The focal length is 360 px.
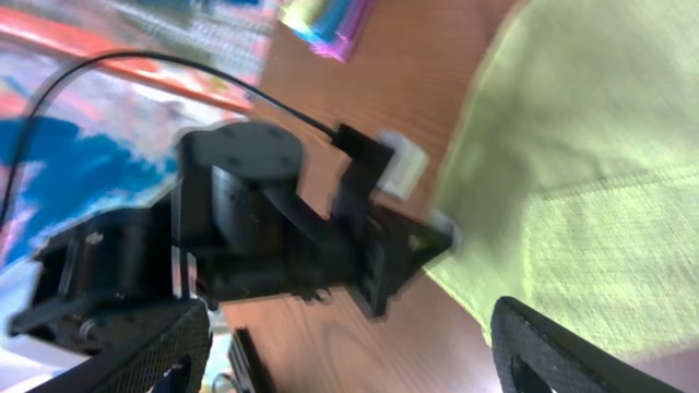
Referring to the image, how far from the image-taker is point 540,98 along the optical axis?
27.1 centimetres

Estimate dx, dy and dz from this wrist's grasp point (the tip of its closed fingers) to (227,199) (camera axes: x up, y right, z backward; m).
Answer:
(0.033, -0.061, -0.089)

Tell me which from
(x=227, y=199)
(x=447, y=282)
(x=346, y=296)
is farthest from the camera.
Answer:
(x=346, y=296)

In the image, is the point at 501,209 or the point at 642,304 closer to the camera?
the point at 642,304

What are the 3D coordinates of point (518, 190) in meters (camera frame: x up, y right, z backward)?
(0.003, 0.133, -0.273)

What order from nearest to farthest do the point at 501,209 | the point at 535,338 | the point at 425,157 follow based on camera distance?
the point at 535,338
the point at 501,209
the point at 425,157

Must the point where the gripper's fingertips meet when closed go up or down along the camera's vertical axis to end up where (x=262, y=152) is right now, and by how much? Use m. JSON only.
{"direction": "up", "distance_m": 0.059}

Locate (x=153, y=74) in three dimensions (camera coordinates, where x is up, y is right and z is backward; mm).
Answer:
(344, -552, -1006)

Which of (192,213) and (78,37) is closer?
(192,213)

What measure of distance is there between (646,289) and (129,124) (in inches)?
46.13

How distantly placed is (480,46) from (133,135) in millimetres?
1028

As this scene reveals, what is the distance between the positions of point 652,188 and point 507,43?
6.46 inches

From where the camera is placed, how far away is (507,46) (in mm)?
301

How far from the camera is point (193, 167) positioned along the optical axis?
0.178 m

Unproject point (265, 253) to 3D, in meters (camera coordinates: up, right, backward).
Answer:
(-0.036, -0.050, -0.219)

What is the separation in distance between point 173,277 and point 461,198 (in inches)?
9.33

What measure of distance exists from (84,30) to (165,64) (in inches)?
7.70

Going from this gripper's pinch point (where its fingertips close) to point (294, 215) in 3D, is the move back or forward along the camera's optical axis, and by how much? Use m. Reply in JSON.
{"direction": "forward", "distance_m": 0.113}

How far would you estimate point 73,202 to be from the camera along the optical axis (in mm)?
997

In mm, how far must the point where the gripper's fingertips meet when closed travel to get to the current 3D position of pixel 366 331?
324

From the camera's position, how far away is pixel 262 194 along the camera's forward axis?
0.606ft

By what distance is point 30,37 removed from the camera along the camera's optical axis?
86.9 cm

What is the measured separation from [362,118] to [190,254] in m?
0.312

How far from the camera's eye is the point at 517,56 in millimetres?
292

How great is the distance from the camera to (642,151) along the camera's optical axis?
21.2 centimetres

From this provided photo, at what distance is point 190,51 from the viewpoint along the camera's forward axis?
1.009 m
